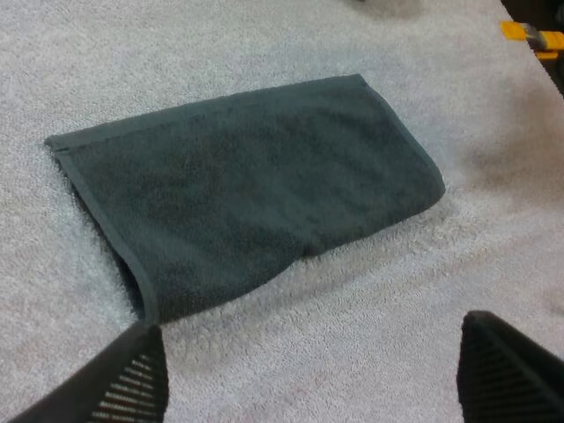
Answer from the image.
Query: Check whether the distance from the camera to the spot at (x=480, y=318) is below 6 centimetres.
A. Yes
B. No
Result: B. No
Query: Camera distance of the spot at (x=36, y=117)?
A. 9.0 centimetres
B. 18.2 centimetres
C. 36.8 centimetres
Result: C. 36.8 centimetres
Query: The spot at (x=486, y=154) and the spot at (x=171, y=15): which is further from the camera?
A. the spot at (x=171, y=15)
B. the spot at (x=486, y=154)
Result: B. the spot at (x=486, y=154)
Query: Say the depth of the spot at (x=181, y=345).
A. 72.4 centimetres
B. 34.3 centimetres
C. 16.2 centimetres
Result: B. 34.3 centimetres
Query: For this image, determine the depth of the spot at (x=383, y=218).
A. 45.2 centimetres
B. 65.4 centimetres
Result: A. 45.2 centimetres
